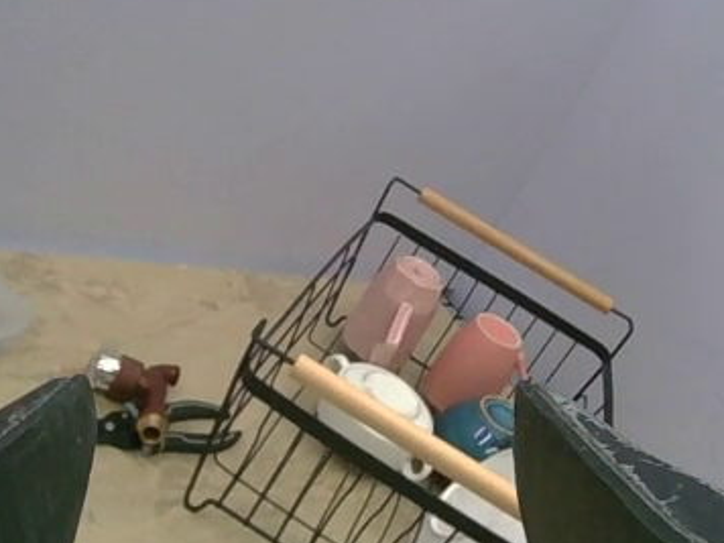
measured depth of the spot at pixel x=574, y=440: 111 mm
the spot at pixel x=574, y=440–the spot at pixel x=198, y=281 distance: 914 mm
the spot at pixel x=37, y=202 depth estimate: 870 mm
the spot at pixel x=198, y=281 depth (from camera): 1000 mm
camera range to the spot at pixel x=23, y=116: 805 mm
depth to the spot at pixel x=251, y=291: 1034 mm
